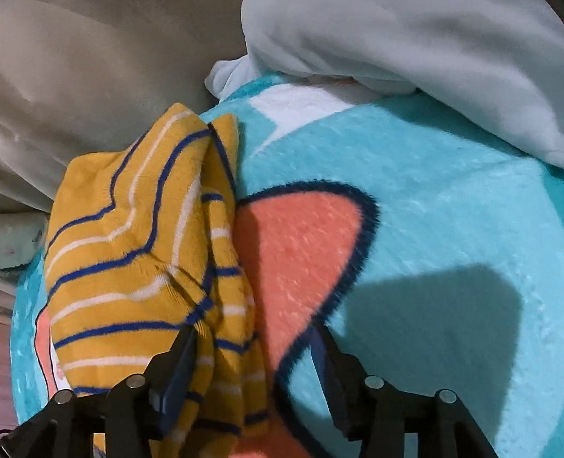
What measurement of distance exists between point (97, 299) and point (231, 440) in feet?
0.329

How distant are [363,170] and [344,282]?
0.197 feet

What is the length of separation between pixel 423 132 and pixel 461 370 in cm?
11.8

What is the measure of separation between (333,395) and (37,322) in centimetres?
48.9

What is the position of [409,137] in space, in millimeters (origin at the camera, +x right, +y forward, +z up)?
(70, 126, 52)

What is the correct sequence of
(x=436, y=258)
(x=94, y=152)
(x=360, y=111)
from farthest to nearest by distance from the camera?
(x=94, y=152) → (x=360, y=111) → (x=436, y=258)

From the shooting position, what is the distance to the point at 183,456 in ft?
0.241

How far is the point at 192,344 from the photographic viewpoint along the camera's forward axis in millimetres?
93

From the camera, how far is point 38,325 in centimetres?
27.3

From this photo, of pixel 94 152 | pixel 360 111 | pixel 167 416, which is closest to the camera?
pixel 167 416

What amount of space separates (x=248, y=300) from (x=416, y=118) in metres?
0.138

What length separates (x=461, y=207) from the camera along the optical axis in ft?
0.330

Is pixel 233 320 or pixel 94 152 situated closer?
pixel 233 320

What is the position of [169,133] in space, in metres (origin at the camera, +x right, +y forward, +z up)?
(-0.064, 0.137, 0.058)

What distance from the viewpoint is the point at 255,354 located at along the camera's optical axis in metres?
0.116

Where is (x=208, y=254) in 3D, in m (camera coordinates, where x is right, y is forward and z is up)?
(-0.035, 0.122, -0.012)

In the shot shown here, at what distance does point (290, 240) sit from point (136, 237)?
81 millimetres

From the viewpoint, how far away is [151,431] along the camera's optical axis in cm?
5.2

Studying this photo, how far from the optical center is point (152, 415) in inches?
2.19

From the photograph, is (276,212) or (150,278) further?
(276,212)

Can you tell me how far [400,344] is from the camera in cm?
9.4

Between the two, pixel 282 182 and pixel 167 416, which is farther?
pixel 282 182

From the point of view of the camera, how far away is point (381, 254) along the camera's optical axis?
0.372ft
